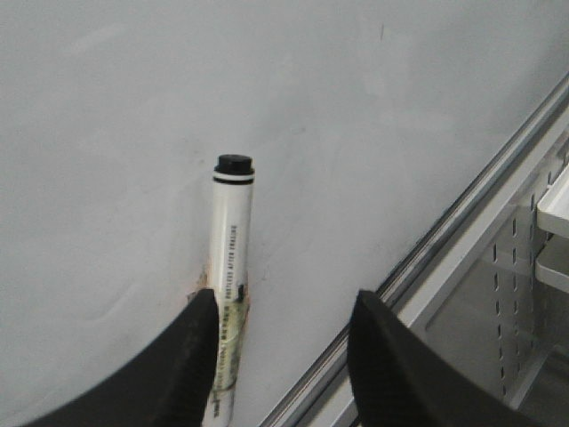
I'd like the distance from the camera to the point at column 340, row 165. 0.231 m
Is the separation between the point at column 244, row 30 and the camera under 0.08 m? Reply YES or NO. NO
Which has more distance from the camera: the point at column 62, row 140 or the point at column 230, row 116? the point at column 230, row 116
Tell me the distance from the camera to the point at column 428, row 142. 0.283 m
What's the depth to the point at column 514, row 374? 0.582 m
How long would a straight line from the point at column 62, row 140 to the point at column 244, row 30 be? 0.080 m
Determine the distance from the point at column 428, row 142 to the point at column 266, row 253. 0.139 m
